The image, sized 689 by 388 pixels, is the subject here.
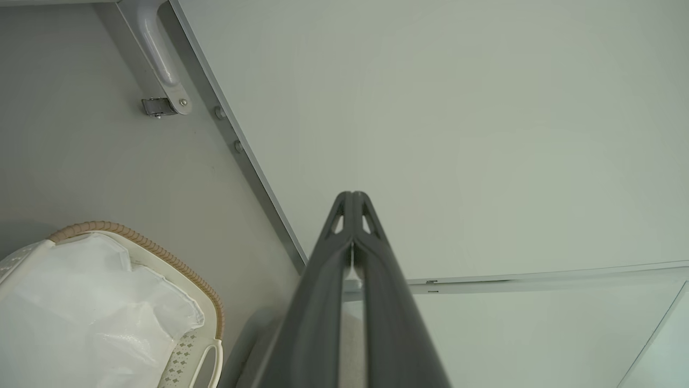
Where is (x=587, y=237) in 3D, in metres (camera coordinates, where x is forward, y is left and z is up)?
(0.662, -0.626, -0.133)

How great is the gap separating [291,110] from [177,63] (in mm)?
287

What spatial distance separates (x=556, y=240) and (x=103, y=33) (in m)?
1.110

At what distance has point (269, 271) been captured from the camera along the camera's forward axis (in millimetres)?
824

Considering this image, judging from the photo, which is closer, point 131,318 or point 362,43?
point 131,318

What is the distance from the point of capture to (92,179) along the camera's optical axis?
414 millimetres

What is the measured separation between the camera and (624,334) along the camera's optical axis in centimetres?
83.8

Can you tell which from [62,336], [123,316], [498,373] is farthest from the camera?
[498,373]

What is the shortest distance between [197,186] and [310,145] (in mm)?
282

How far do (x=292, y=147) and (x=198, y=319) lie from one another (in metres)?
0.412

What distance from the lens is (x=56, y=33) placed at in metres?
0.384

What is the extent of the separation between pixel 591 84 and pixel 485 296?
26.07 inches

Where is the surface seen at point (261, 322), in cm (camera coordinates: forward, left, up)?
(74.7, 23.9, -39.0)

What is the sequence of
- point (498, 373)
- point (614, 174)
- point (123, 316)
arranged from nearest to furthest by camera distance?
point (123, 316) < point (614, 174) < point (498, 373)

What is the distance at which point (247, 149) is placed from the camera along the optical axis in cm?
69.2

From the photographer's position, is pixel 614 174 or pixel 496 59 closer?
pixel 496 59

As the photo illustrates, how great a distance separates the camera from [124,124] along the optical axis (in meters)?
0.475

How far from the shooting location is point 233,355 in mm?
631

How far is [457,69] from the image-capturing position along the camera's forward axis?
0.508 metres

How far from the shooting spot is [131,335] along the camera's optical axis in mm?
383

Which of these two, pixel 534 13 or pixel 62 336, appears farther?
pixel 534 13

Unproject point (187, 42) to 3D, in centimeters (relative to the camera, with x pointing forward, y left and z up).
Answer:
(60.6, 37.0, 33.7)

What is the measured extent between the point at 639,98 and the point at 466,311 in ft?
2.462
